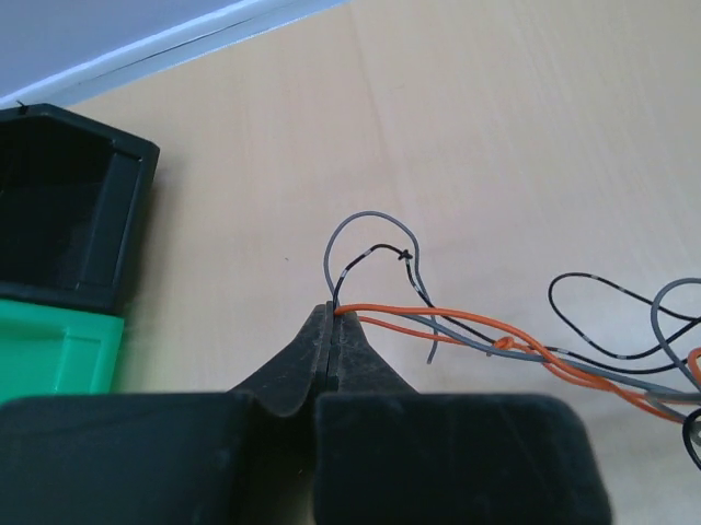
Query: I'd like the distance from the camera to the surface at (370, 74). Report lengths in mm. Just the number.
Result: 299
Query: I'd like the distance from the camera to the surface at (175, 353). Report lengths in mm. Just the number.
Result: 273
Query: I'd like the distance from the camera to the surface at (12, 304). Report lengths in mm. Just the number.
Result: 228
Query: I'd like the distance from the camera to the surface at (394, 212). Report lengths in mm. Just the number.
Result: 264
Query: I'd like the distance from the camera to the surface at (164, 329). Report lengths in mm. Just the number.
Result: 280
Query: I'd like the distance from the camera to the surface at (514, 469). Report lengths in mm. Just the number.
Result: 31
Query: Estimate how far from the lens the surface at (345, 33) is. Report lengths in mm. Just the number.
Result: 316
